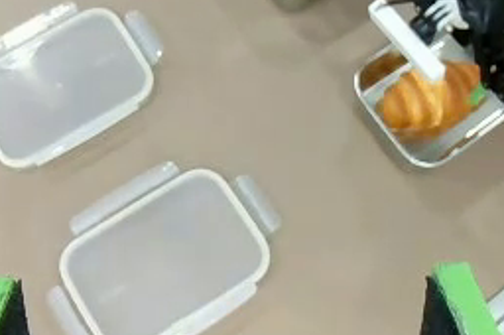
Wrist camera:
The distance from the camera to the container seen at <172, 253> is 68.5 centimetres.
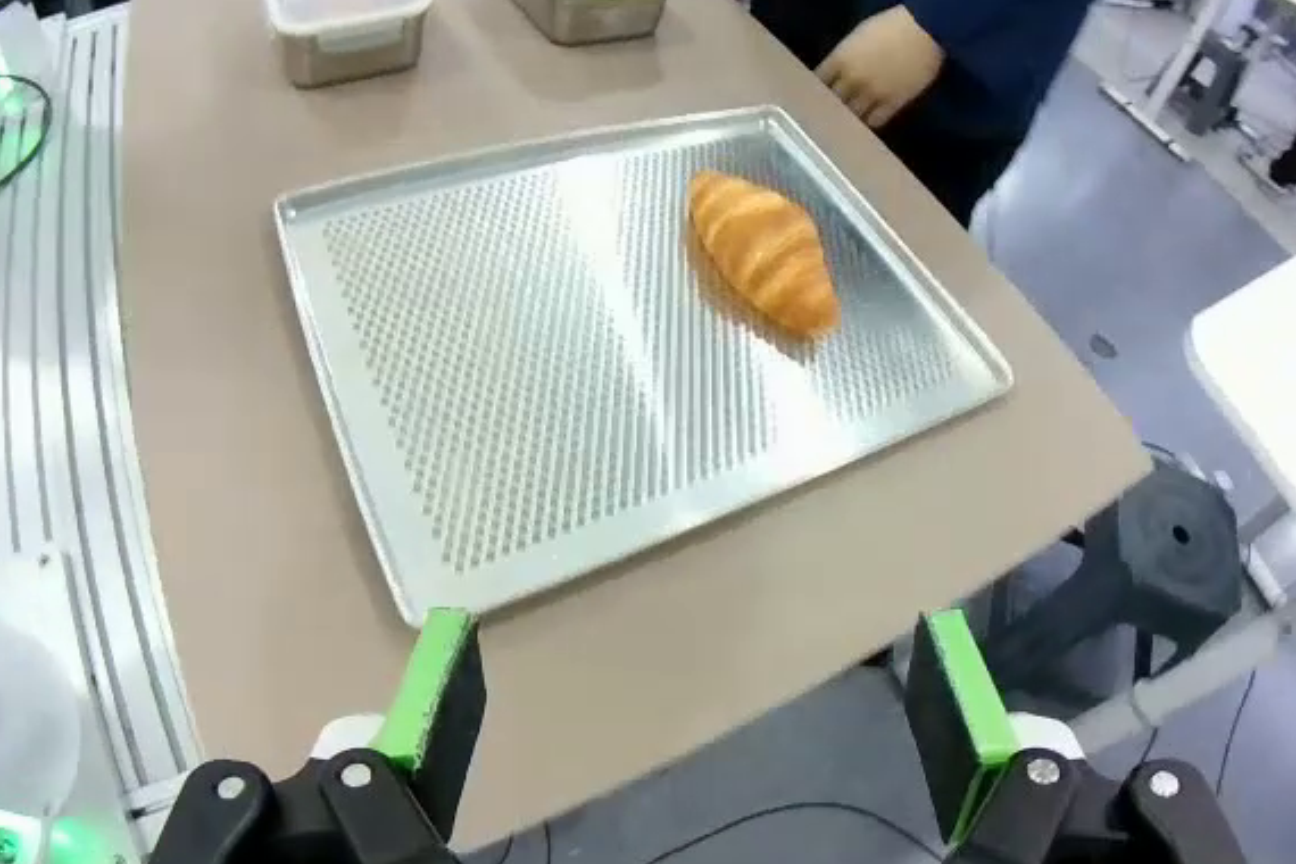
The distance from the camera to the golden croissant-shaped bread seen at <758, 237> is 50.0 centimetres.
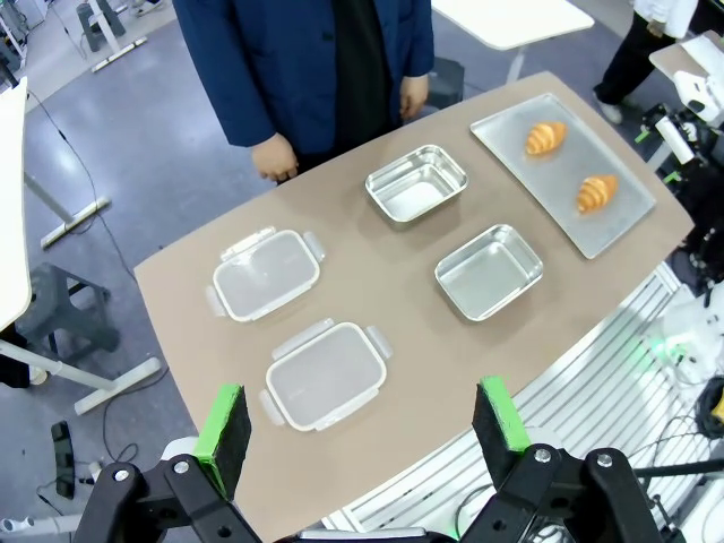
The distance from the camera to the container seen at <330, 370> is 68.5 centimetres.
